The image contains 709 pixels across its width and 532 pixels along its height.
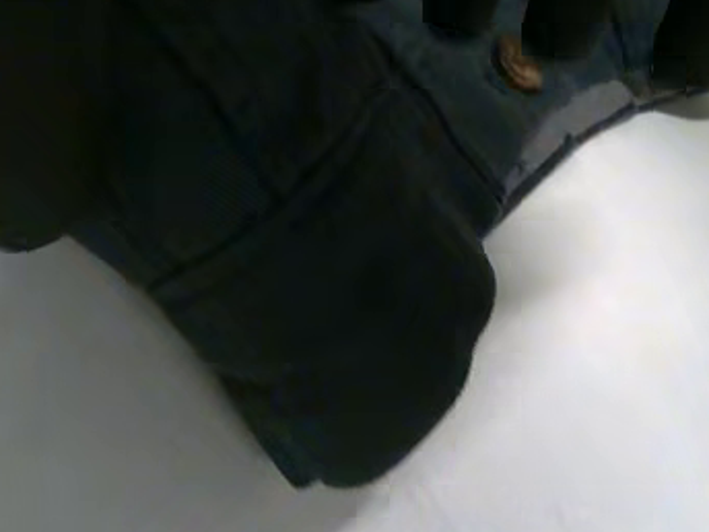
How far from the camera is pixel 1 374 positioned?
0.407ft

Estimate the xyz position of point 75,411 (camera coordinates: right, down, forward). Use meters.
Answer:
(-0.042, 0.022, 0.127)

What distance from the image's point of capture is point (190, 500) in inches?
5.10

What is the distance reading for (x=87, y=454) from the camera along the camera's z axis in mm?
125

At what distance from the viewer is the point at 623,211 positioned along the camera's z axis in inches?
10.04

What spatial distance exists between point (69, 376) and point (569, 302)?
0.13 meters

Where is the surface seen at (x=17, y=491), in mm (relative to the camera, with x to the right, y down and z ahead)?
(-47, 31, 118)

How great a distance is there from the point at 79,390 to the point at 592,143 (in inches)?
7.80

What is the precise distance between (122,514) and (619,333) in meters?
0.14

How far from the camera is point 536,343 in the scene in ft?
0.64

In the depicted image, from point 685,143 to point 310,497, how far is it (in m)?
0.25

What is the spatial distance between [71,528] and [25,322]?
0.03 m

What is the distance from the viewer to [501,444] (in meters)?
0.17

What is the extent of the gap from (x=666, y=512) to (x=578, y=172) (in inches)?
4.22

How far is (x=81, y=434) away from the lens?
126mm

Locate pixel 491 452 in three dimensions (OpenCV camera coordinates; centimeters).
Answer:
(2.8, 3.7, 16.8)

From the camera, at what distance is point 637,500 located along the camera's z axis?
0.18m

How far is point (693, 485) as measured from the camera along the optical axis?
0.647 feet
